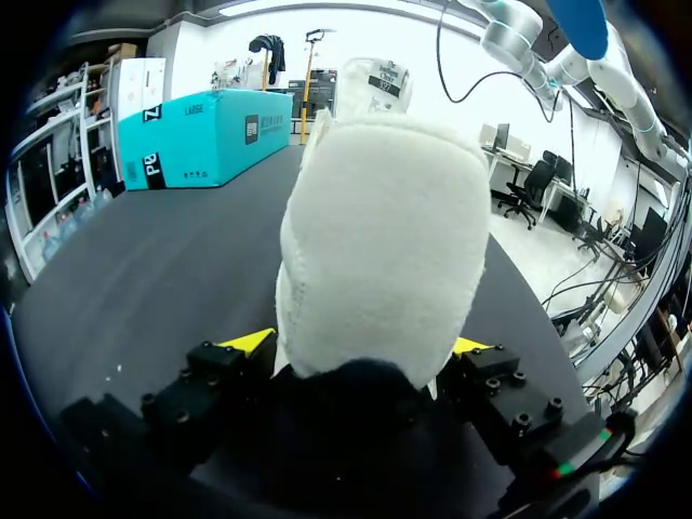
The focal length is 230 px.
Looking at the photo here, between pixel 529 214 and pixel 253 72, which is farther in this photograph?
pixel 529 214

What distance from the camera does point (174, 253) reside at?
169 millimetres

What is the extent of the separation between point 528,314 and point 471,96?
3474mm

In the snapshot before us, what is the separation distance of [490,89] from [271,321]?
3784mm

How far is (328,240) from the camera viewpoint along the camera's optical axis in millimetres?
52

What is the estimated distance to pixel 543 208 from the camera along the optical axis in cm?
273.3

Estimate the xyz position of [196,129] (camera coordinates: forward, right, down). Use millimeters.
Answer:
(241, -234, -182)

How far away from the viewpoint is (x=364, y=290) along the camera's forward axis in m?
0.053

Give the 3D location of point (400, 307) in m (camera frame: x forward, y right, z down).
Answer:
(0.053, 0.011, 0.013)

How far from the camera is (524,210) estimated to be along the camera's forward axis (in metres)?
2.563

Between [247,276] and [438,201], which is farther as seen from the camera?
[247,276]

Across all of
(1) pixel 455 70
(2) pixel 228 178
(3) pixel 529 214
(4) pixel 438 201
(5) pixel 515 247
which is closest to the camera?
(4) pixel 438 201

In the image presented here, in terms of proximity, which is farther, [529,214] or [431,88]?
[529,214]

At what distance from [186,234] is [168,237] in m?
0.025

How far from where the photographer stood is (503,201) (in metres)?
2.815

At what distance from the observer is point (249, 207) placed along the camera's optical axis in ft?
0.845

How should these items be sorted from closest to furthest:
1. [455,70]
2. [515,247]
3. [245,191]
[245,191] → [515,247] → [455,70]

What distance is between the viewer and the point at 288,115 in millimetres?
543

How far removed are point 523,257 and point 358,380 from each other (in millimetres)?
2377

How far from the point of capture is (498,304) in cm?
17.1

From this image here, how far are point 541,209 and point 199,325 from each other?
437.0 centimetres

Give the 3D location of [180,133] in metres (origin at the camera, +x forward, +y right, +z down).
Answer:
(0.240, -0.271, -0.184)

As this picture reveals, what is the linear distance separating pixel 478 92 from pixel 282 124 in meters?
3.278
